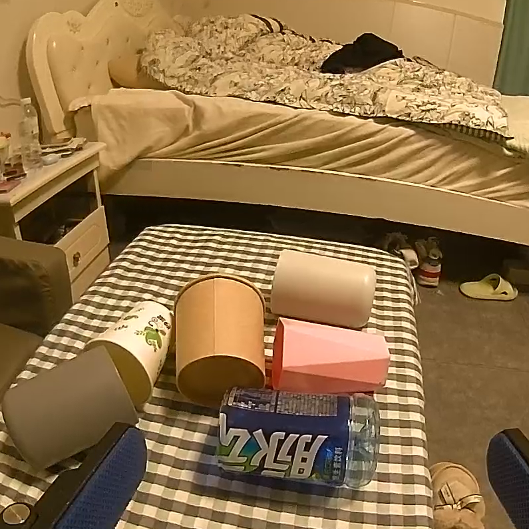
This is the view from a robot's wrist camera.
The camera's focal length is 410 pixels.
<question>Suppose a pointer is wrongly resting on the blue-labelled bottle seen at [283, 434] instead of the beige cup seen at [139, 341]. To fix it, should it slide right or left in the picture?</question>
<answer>Left.</answer>
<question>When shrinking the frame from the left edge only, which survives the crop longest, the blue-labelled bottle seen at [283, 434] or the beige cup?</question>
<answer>The blue-labelled bottle.</answer>
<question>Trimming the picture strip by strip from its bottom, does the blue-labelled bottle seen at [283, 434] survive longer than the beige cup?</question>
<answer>No.</answer>
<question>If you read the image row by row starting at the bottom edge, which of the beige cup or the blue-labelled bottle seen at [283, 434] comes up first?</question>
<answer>The blue-labelled bottle.</answer>
